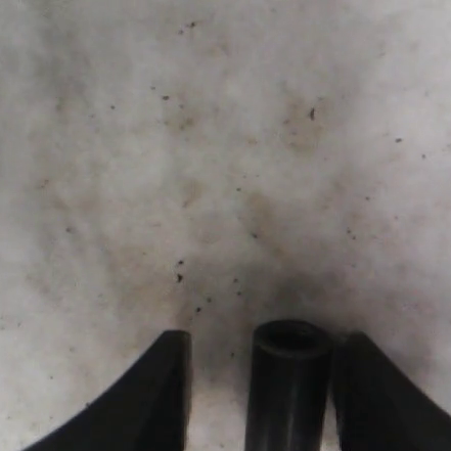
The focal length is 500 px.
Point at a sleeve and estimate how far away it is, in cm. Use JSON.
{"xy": [284, 419], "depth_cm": 10.9}
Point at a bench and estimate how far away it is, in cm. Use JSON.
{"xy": [232, 152], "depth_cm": 11.4}
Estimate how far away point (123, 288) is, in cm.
12.6
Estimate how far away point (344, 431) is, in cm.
10.8
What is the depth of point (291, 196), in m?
0.114
